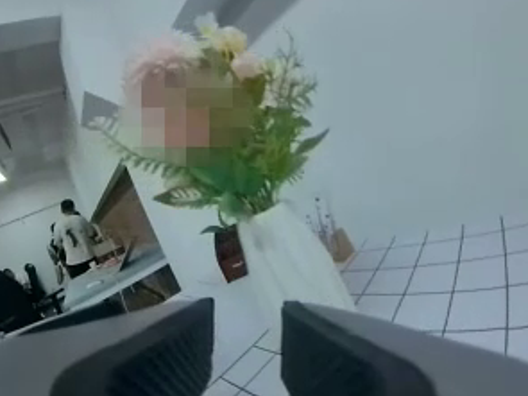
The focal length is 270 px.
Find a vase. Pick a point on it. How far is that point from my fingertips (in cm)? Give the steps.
Where the fingertips would meet: pixel (235, 292), depth ≈ 10.7 cm
Vase: pixel (289, 260), depth ≈ 18.5 cm
Forward = object depth − fingertip depth = 18.5 − 10.7 = 7.8 cm
Right of the fingertips ≈ 3.3 cm
Down from the fingertips ≈ 1.4 cm
Distance = √(forward² + right² + down²) = √(7.8² + 3.3² + 1.4²) = 8.6 cm
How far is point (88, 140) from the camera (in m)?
2.490
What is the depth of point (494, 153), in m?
0.399
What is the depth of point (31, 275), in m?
4.479
